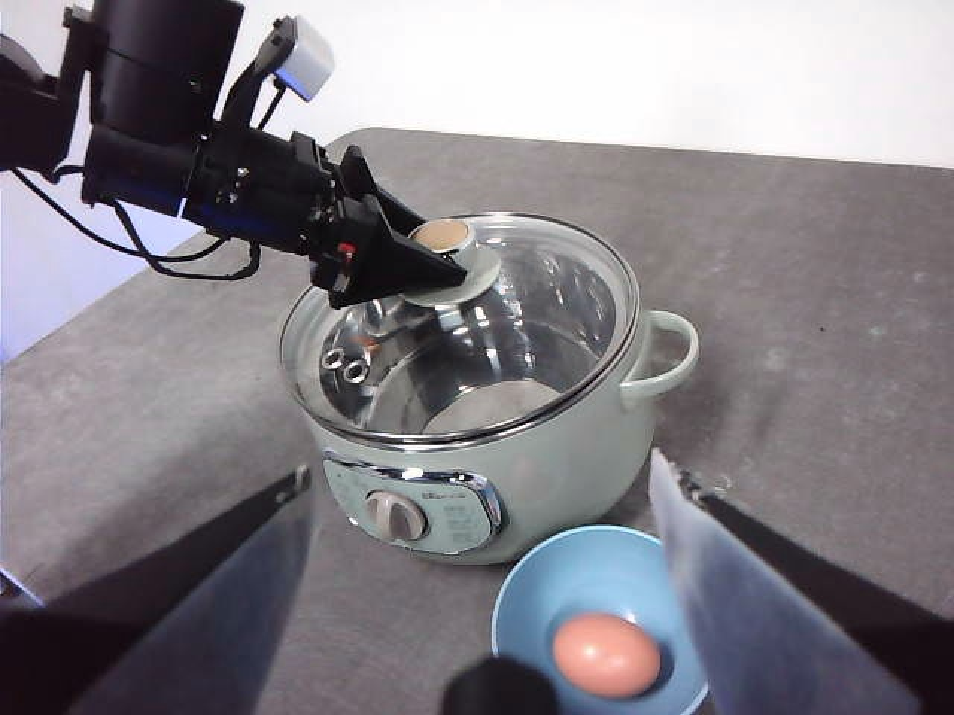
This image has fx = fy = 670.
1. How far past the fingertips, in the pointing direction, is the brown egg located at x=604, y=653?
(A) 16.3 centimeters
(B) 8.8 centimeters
(A)
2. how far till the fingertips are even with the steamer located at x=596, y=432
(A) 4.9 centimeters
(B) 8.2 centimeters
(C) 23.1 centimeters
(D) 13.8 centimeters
(C)
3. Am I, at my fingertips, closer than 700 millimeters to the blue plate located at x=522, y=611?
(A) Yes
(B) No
(A)
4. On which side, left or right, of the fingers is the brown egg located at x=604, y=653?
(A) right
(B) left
(A)
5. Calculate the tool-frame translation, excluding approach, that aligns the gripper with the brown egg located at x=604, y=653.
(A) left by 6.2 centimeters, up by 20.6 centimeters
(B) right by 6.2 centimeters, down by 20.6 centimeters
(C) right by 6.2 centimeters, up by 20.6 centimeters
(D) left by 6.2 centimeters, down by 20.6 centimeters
(B)
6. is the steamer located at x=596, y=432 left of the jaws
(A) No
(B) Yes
(A)
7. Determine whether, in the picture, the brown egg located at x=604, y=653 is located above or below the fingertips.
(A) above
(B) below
(B)
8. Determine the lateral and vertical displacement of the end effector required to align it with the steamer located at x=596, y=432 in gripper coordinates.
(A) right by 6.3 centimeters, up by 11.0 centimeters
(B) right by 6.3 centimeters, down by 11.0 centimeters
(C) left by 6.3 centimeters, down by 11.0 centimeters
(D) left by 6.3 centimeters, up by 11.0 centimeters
(B)
